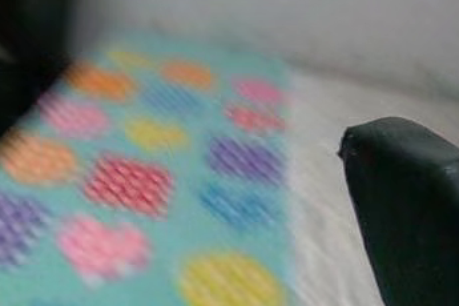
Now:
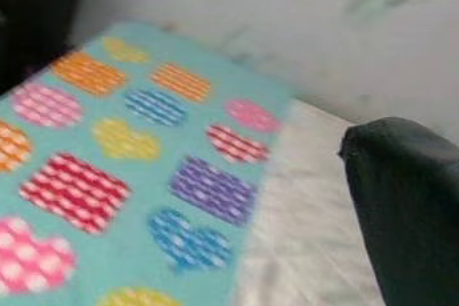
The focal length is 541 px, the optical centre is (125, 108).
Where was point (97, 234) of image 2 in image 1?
[161, 219]
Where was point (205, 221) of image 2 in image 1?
[249, 190]
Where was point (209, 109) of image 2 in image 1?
[221, 95]
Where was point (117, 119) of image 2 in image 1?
[144, 119]
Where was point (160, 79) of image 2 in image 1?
[169, 77]
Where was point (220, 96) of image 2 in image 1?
[226, 81]
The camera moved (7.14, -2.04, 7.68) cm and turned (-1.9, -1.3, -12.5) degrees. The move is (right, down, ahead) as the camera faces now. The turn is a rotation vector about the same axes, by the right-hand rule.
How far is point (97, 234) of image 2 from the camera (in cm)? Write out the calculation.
Match in image 1: (161, 219)
Lens distortion: small
Without the rotation = (161, 219) rotated by (1.9, 1.3, 12.5) degrees = (150, 207)
Shift in x = 150 - 97 = 53 px
Pixels from centre = 150 - 125 = 25 px
Depth = (focal length × move right - pixels from centre × move ahead) / shift = (541 × 7.14 - 25 × 7.68) / 53 = (3862.74 - 192) / 53 = 3670.74 / 53 = 69.3 cm
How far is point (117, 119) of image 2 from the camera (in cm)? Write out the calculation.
Match in image 1: (144, 119)
Lens distortion: small
Without the rotation = (144, 119) rotated by (1.9, 1.3, 12.5) degrees = (155, 106)
Shift in x = 155 - 117 = 38 px
Pixels from centre = 155 - 125 = 30 px
Depth = (focal length × move right - pixels from centre × move ahead) / shift = (541 × 7.14 - 30 × 7.68) / 38 = (3862.74 - 230.4) / 38 = 3632.34 / 38 = 95.6 cm
